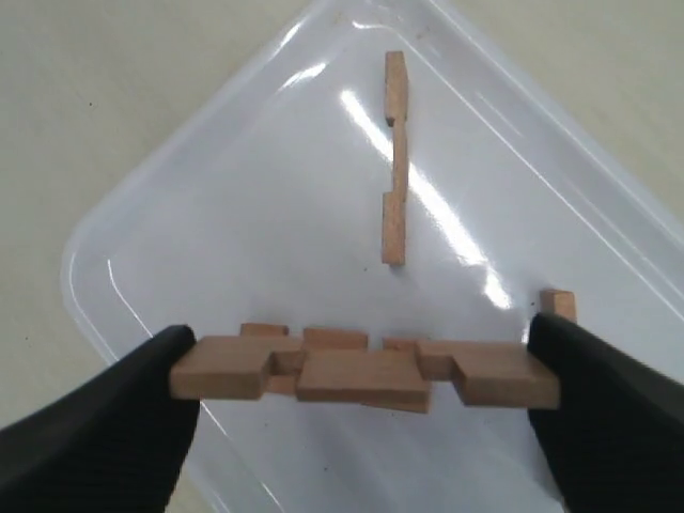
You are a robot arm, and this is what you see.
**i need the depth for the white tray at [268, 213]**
It's roughly 21.6 centimetres from the lens.

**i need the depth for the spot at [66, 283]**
It's roughly 22.6 centimetres from the lens.

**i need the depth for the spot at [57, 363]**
It's roughly 22.8 centimetres from the lens.

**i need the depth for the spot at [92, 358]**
It's roughly 22.5 centimetres from the lens.

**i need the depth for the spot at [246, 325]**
It's roughly 21.1 centimetres from the lens.

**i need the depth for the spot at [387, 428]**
It's roughly 20.3 centimetres from the lens.

